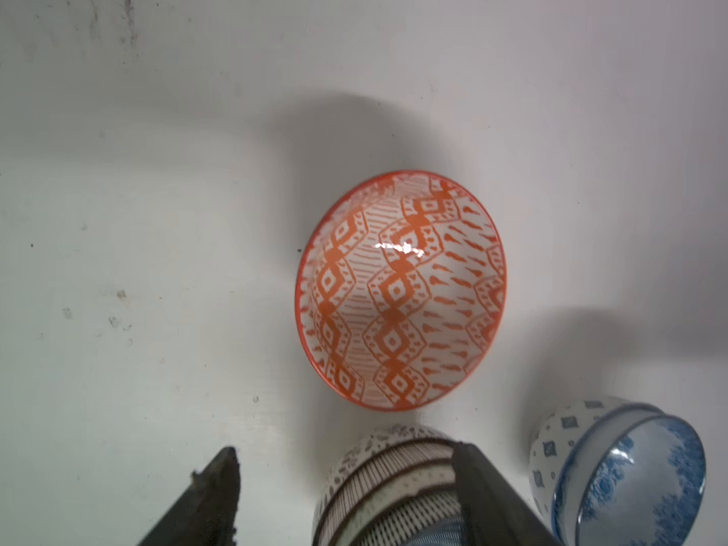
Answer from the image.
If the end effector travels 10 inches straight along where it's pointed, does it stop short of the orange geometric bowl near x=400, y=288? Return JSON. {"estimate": false}
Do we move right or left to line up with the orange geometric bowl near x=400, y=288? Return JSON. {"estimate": "right"}
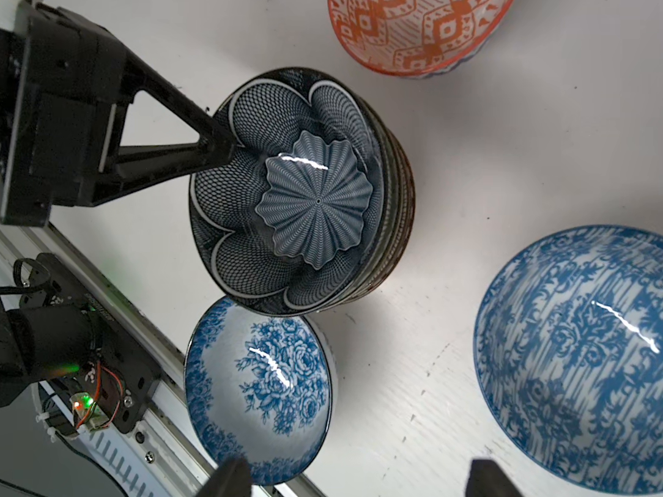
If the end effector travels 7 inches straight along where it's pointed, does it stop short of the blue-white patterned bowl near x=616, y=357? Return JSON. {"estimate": false}
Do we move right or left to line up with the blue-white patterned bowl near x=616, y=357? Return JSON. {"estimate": "right"}
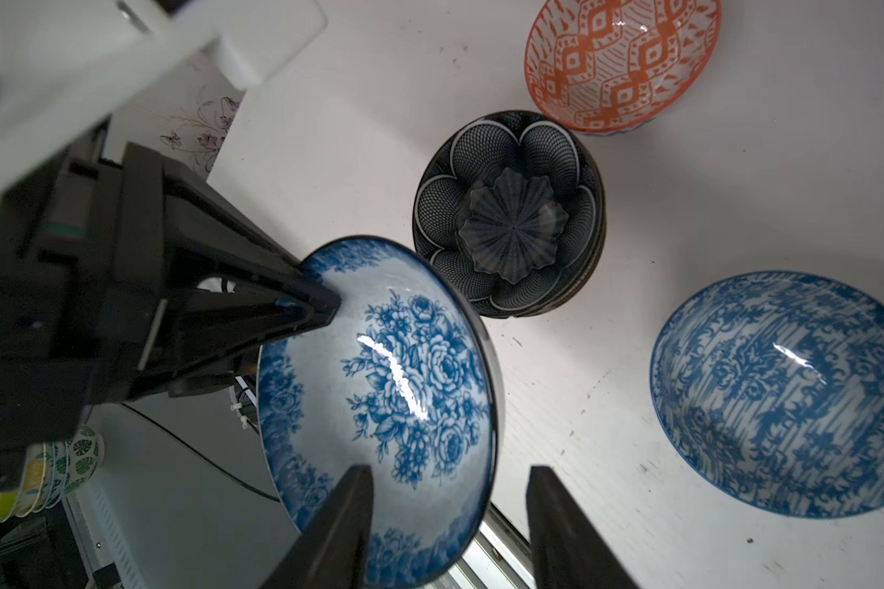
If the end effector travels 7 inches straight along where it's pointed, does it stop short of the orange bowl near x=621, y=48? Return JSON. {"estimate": true}
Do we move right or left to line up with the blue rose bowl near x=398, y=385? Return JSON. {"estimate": "left"}
